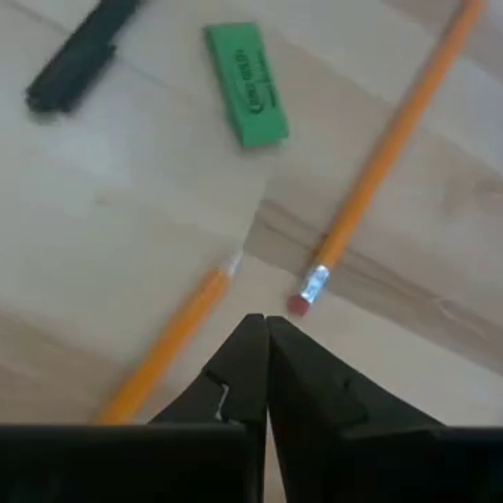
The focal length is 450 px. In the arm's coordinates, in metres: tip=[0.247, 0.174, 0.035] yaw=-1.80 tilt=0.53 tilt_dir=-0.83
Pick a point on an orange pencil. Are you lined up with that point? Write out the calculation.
Orange pencil: at (446, 55)
Spot straight below the gripper: (206, 316)
Error right in the picture ~ 0.115 m
Error up in the picture ~ 0.116 m
Picture right, in the arm's axes = (cos(yaw), sin(yaw)) = (cos(-1.80), sin(-1.80)) = (-0.227, -0.974)
Picture up, in the arm's axes = (-sin(yaw), cos(yaw)) = (0.974, -0.227)
Move = error right * picture right + error up * picture up = 0.115 * (-0.227, -0.974) + 0.116 * (0.974, -0.227) = (0.087, -0.138) m
New position = tip + move = (0.247, 0.174) + (0.087, -0.138) = (0.334, 0.036) m
Distance to move = sqrt(0.087**2 + (-0.138)**2) = 0.163 m
Lined up (within 0.02 m)? 0.163 >= 0.02, so no
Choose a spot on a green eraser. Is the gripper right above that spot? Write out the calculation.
Green eraser: at (256, 112)
Spot straight below the gripper: (206, 316)
Error right in the picture ~ 0.019 m
Error up in the picture ~ 0.074 m
Picture right, in the arm's axes = (cos(yaw), sin(yaw)) = (cos(-1.80), sin(-1.80)) = (-0.227, -0.974)
Picture up, in the arm's axes = (-sin(yaw), cos(yaw)) = (0.974, -0.227)
Move = error right * picture right + error up * picture up = 0.019 * (-0.227, -0.974) + 0.074 * (0.974, -0.227) = (0.068, -0.035) m
New position = tip + move = (0.247, 0.174) + (0.068, -0.035) = (0.315, 0.139) m
Distance to move = sqrt(0.068**2 + (-0.035)**2) = 0.076 m
Lined up (within 0.02 m)? 0.076 >= 0.02, so no
